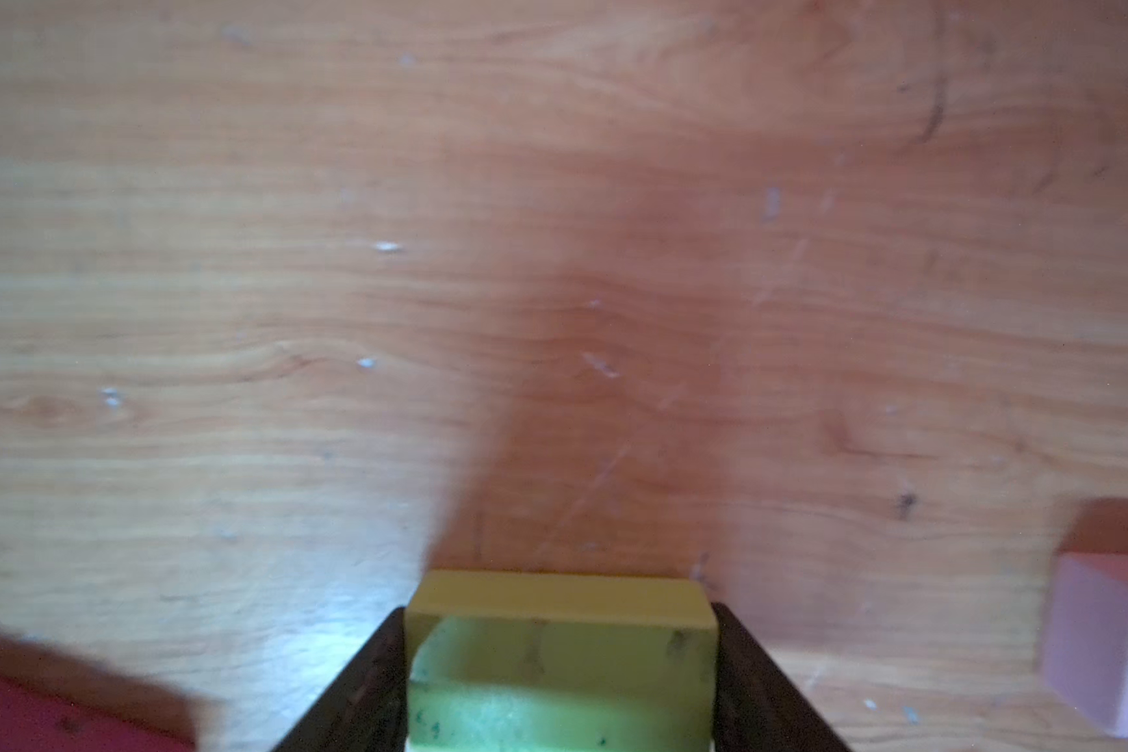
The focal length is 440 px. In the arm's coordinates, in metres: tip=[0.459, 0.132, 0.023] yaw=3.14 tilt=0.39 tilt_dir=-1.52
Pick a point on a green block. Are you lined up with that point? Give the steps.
Green block: at (558, 682)
Going straight down, the gripper lands at: (565, 633)
Gap right in the picture ≈ -0.001 m
Gap up in the picture ≈ 0.000 m
Picture right, in the arm's axes = (cos(yaw), sin(yaw)) = (cos(3.14), sin(3.14)) = (-1.000, 0.002)
Picture up, in the arm's axes = (-sin(yaw), cos(yaw)) = (-0.002, -1.000)
Move = gap right × picture right + gap up × picture up = -0.001 × (-1.000, 0.002) + 0.000 × (-0.002, -1.000) = (0.001, 0.000) m
New position = tip + move = (0.459, 0.132) + (0.001, 0.000) = (0.460, 0.132) m
Length of the move = √(0.001² + 0.000²) = 0.001 m
Lined up (within 0.02 m)? 0.001 < 0.02, so yes
